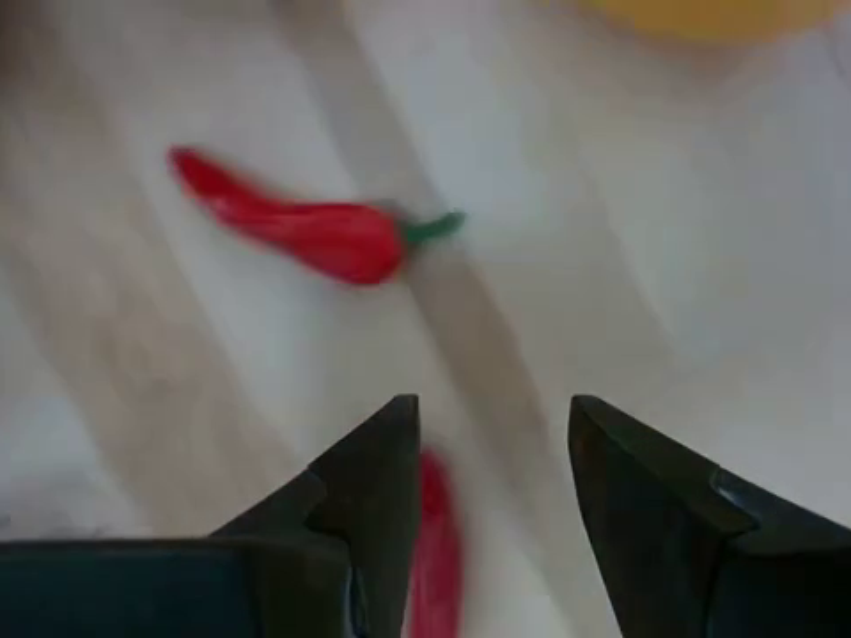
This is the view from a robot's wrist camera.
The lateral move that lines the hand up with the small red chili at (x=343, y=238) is 3 cm left.
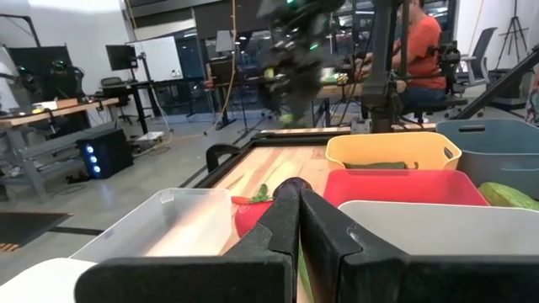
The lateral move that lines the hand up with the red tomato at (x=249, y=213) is 4 cm left.
